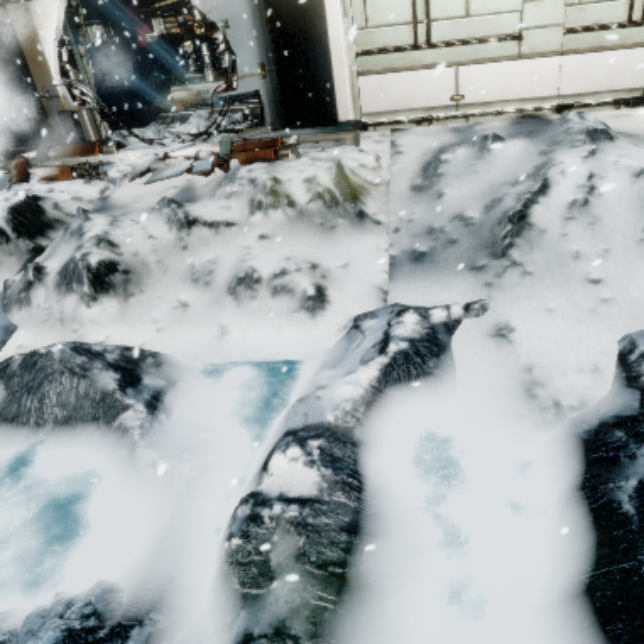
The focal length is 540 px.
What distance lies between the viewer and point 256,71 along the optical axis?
965 cm

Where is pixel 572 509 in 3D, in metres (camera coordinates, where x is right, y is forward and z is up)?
(1.92, 4.18, -1.41)

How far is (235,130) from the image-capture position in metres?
10.7

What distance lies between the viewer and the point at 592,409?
4.94 m

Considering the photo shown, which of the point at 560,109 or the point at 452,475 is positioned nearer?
the point at 452,475

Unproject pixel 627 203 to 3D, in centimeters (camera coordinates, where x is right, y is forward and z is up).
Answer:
(389, 659, 151)

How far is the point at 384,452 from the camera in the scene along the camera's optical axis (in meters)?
5.05

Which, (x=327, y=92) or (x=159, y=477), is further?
(x=327, y=92)

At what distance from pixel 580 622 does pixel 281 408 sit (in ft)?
10.7

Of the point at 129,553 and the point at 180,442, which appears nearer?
the point at 129,553

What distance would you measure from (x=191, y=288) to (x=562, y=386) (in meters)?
4.57

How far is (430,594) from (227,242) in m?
5.04

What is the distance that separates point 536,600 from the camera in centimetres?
384

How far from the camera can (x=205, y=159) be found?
932cm

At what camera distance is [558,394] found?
5.08m

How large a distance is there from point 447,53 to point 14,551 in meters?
9.38

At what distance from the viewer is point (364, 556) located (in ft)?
13.5

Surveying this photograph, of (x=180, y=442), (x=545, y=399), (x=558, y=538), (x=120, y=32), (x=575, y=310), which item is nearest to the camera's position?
(x=558, y=538)

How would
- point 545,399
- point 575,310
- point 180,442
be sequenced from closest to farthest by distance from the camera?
point 545,399, point 180,442, point 575,310

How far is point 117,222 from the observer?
8026 millimetres

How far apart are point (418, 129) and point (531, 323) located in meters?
5.55

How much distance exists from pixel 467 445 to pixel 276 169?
5.13 m

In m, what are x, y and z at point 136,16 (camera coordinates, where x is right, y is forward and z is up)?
(-6.62, 18.77, 10.97)
